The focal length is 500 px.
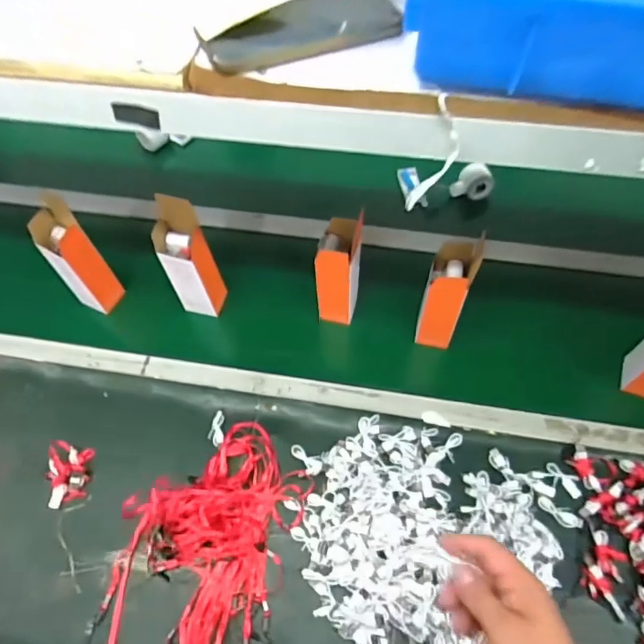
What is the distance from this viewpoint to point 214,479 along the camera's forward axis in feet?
2.478

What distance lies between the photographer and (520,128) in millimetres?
382

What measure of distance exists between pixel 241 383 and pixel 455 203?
1.906 feet

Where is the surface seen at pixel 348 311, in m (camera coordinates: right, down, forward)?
(0.046, -0.018, 0.862)

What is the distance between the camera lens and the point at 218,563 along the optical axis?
0.697 metres

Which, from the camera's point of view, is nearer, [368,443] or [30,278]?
[368,443]

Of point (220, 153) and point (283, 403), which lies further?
point (220, 153)

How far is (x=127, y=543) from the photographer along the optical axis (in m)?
0.733

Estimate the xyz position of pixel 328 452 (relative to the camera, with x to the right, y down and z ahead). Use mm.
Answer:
(9, 199, 768)

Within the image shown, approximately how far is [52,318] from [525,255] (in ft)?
4.057

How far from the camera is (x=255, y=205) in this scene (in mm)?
1238

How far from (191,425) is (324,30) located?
61.1 cm

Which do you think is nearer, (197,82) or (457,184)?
(197,82)

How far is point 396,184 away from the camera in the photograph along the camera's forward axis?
1.097 m

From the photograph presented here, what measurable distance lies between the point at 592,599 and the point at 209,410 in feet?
1.992

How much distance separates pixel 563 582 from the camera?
66.0 cm

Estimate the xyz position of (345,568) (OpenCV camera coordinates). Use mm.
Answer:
(32, 330, 674)

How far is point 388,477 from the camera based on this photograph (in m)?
0.746

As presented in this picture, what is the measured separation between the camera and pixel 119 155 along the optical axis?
45.90 inches

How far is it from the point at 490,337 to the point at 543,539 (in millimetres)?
914

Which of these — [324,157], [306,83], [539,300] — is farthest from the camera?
[539,300]

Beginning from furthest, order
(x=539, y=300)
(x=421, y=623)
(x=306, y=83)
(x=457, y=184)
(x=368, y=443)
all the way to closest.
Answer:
(x=539, y=300)
(x=457, y=184)
(x=368, y=443)
(x=421, y=623)
(x=306, y=83)

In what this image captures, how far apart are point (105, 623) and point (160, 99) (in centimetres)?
65.9
